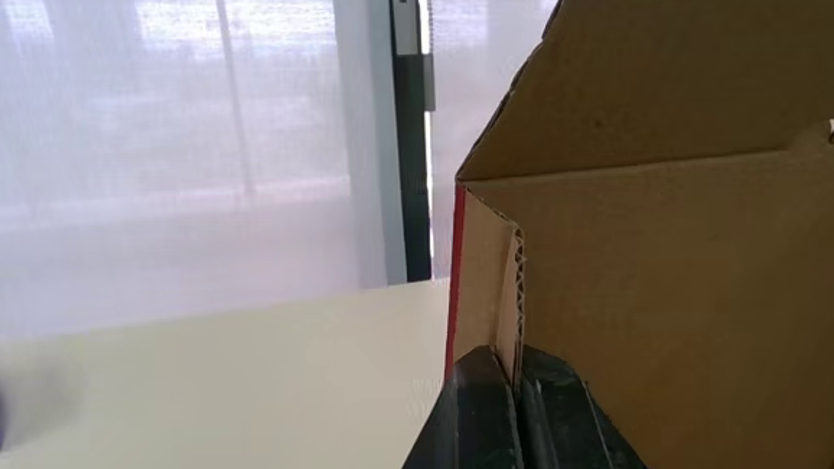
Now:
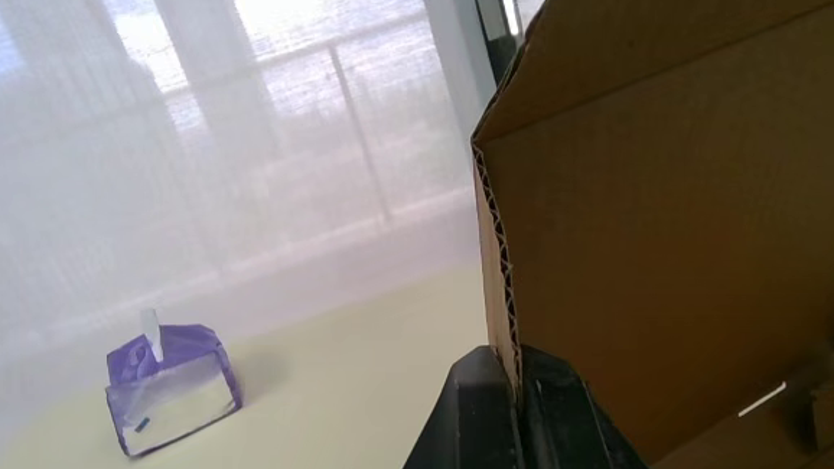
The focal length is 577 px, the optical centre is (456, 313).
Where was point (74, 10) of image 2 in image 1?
out of view
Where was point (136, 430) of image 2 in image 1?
out of view
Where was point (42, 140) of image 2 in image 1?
out of view
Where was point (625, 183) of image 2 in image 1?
out of view
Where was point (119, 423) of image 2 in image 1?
out of view
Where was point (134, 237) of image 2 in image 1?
out of view
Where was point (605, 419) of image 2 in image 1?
on the gripper
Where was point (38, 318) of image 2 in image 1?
out of view
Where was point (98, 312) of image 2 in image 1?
out of view
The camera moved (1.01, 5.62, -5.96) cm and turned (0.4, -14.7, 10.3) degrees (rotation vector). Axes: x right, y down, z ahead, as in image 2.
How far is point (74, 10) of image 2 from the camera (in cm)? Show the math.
In image 1: out of view, so can't triangulate
Depth ≈ 60.5 cm
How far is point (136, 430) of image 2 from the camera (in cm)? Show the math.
In image 1: out of view, so can't triangulate
Depth ≈ 48.3 cm
